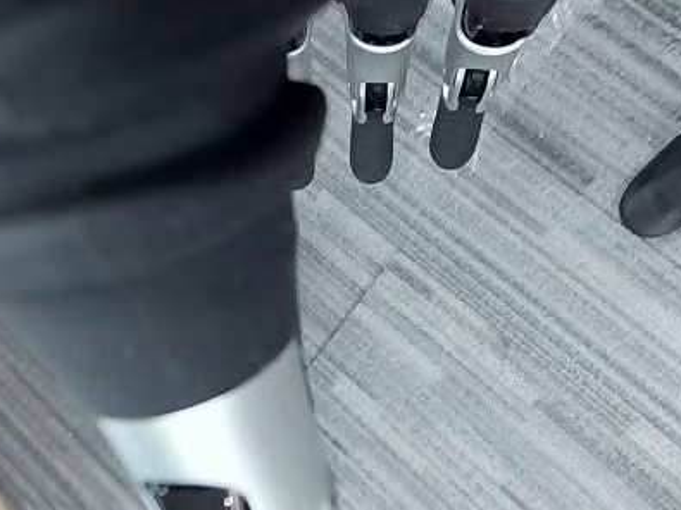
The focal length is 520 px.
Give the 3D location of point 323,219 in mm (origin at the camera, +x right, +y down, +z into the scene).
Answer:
(-23, -45, 677)

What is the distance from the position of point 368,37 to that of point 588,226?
1.641 ft

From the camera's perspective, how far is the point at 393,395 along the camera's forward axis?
2.284 feet

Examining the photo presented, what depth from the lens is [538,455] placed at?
637mm

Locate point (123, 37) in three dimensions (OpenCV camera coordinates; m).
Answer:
(-0.016, -0.016, 0.039)

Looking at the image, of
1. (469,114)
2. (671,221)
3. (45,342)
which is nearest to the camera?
(45,342)

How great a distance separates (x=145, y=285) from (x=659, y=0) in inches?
23.44

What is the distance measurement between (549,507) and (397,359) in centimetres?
25.9

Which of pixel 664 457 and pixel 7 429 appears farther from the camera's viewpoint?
pixel 7 429

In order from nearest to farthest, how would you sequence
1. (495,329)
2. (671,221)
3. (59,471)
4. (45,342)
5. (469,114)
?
(45,342)
(469,114)
(671,221)
(495,329)
(59,471)

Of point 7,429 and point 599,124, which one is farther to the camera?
point 7,429

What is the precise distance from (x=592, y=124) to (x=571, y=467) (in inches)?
15.49

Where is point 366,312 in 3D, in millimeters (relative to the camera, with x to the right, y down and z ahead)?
(33, 77, 683)

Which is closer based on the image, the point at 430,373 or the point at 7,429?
the point at 430,373

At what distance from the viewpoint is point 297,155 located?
55 mm

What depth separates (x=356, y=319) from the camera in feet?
2.271

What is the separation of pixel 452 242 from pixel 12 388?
968 millimetres

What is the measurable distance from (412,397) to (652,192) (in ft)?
1.182

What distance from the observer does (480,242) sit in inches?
23.98

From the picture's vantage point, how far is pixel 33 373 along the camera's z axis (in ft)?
3.306

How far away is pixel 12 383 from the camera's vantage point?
1.043m

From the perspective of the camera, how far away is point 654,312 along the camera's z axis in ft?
1.834

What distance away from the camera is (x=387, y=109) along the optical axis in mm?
164
